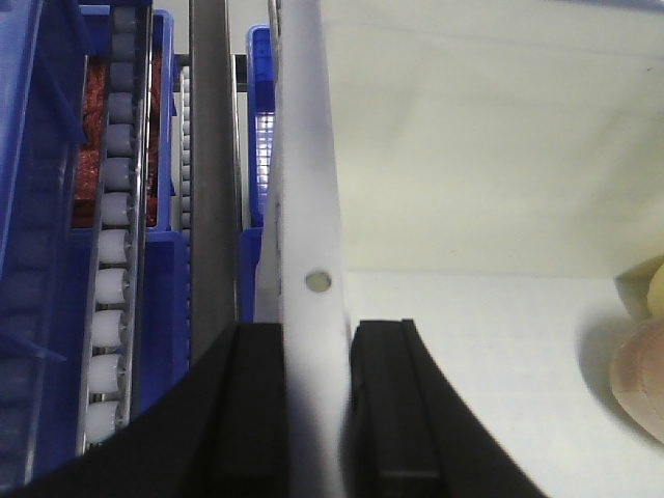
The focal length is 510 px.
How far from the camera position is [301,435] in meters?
0.09

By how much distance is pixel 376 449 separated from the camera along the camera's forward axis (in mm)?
74

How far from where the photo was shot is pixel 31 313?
0.34 m

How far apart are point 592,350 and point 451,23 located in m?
0.27

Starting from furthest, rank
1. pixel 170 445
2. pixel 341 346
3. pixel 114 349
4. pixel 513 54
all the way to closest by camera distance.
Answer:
1. pixel 114 349
2. pixel 513 54
3. pixel 341 346
4. pixel 170 445

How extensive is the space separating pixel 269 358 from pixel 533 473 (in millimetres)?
290

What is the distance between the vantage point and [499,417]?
0.33 meters

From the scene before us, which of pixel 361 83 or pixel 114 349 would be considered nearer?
pixel 361 83

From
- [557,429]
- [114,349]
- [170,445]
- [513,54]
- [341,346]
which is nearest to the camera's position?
[170,445]

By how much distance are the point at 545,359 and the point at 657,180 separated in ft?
0.46

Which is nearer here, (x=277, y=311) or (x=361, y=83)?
(x=277, y=311)

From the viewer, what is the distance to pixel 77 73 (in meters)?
0.47

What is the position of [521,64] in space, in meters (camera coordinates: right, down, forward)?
(0.092, -0.074, 0.236)

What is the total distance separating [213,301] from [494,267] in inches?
8.37

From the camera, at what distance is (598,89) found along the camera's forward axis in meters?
0.25

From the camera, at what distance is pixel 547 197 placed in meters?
0.31

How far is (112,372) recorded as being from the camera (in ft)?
1.28

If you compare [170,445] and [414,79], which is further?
[414,79]

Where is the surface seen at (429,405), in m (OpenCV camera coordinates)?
(0.018, 0.029, 0.083)

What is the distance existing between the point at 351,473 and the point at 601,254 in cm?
34.7

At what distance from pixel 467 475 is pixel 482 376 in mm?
298

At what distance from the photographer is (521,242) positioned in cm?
35.2

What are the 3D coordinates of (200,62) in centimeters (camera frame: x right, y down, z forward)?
(-11.7, -16.1, 50.5)
